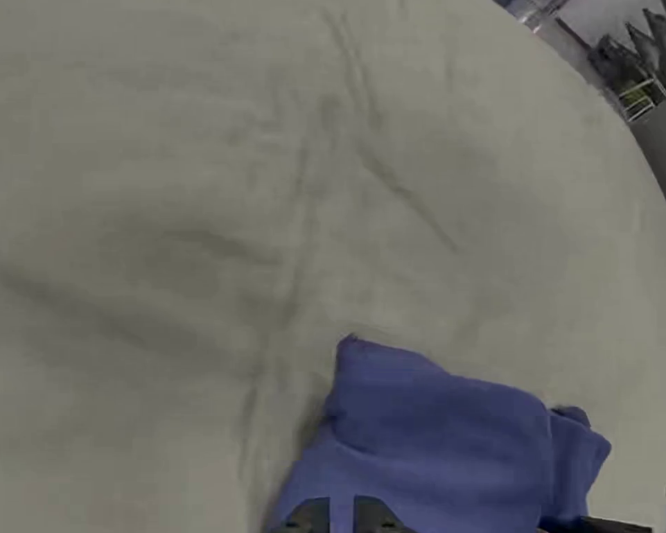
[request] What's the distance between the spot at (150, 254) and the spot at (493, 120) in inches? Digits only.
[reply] 18.5
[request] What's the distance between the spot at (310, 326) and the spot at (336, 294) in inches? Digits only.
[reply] 1.2
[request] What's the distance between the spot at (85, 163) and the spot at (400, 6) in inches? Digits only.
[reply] 22.1
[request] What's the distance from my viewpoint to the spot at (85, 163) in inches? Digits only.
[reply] 8.5
